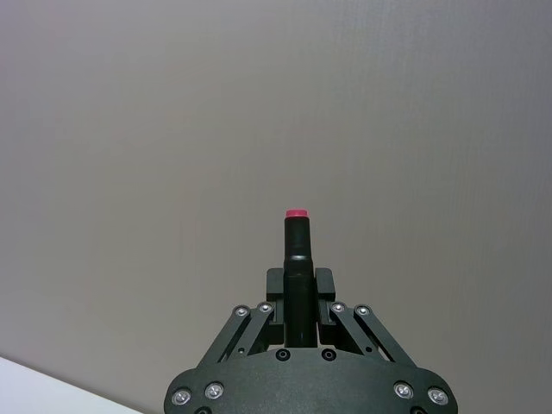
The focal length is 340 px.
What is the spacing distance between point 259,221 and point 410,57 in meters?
0.172

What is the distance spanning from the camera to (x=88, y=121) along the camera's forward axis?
1.126ft

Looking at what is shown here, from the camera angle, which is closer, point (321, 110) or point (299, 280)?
point (299, 280)

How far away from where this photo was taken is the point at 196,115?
11.99 inches

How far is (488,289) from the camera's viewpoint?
0.237 meters

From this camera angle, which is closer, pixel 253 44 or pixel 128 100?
pixel 253 44

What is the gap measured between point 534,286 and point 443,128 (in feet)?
0.408

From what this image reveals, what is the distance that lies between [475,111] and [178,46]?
25.1 cm

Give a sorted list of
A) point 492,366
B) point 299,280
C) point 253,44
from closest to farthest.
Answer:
1. point 299,280
2. point 492,366
3. point 253,44

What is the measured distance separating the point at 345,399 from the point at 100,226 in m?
0.315

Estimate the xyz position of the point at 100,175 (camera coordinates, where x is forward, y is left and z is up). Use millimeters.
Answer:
(343, 180, 32)

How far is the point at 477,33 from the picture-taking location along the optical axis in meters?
0.232

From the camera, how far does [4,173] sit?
385mm

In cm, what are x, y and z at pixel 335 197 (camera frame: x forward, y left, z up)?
(26.9, -4.6, 0.8)

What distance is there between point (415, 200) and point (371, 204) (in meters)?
0.032

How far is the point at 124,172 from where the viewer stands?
33.3 centimetres

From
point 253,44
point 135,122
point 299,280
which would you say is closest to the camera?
point 299,280

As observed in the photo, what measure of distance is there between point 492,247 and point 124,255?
322mm

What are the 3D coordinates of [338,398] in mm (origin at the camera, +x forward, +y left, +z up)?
(113, -20, -64)

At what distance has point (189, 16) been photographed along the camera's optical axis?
0.300 meters

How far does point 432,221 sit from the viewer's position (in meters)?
0.247

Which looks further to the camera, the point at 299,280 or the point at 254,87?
the point at 254,87

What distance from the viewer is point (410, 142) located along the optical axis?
0.249 meters
